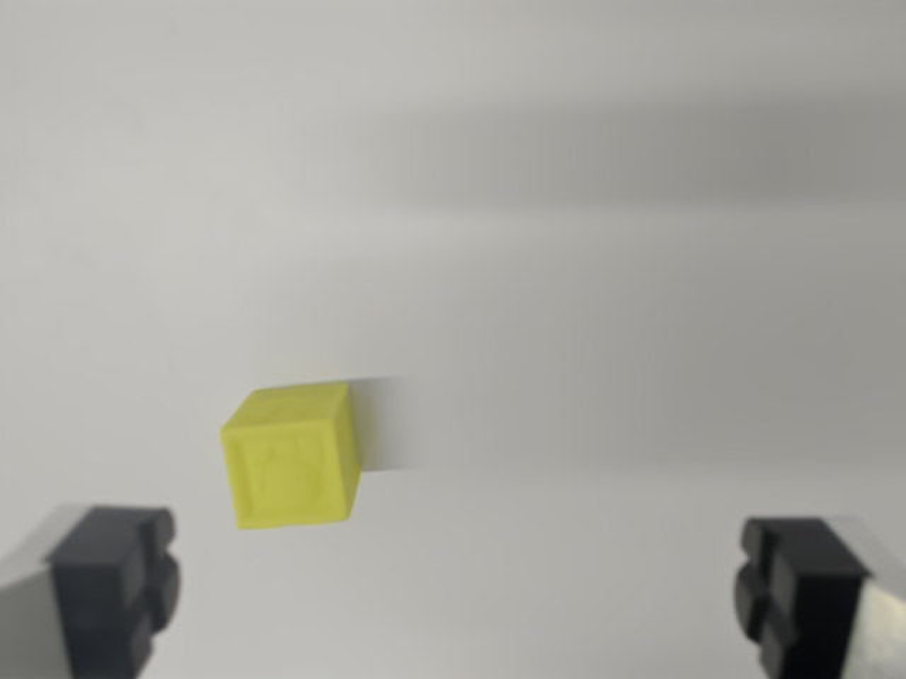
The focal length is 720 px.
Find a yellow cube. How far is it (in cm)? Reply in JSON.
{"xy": [288, 439], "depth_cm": 34.7}
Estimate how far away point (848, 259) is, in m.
0.37
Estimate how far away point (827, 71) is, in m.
0.35
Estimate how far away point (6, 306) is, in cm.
37.7
